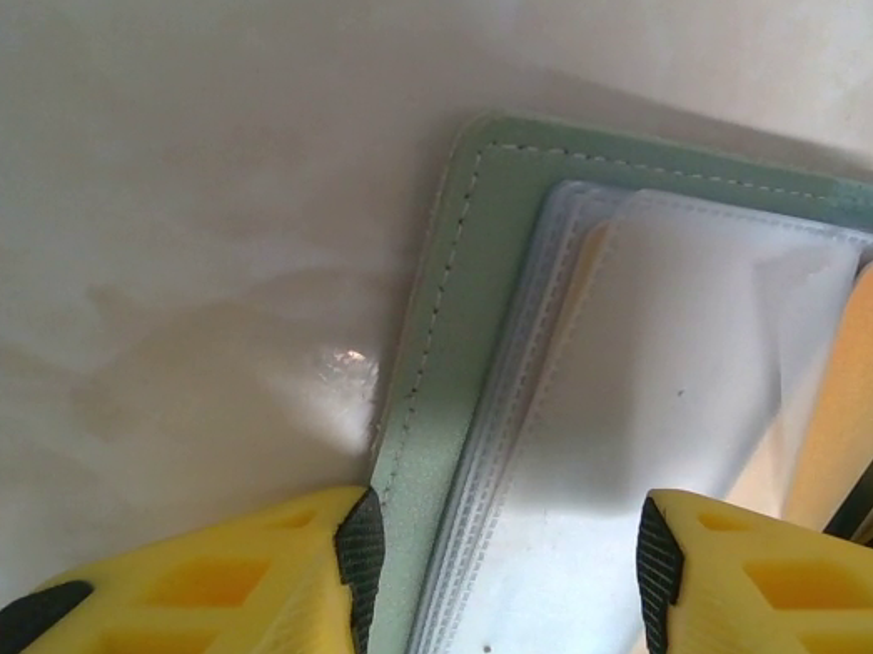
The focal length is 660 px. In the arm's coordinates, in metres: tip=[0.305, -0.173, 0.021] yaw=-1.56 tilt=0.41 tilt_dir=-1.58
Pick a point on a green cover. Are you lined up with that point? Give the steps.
Green cover: pixel (506, 164)
Where the gripper would land: (498, 504)
Offset right in the picture ≈ 0.003 m
Offset up in the picture ≈ 0.050 m
Picture right, in the arm's axes = (cos(yaw), sin(yaw)) = (cos(-1.56), sin(-1.56)) = (0.011, -1.000)
Picture up, in the arm's axes = (-sin(yaw), cos(yaw)) = (1.000, 0.011)
Move = offset right * picture right + offset up * picture up = 0.003 * (0.011, -1.000) + 0.050 * (1.000, 0.011) = (0.050, -0.002) m
New position = tip + move = (0.305, -0.173) + (0.050, -0.002) = (0.355, -0.175) m
Distance to move = sqrt(0.050^2 + (-0.002)^2) = 0.050 m
Lined up (within 0.02 m)? 0.050 >= 0.02, so no
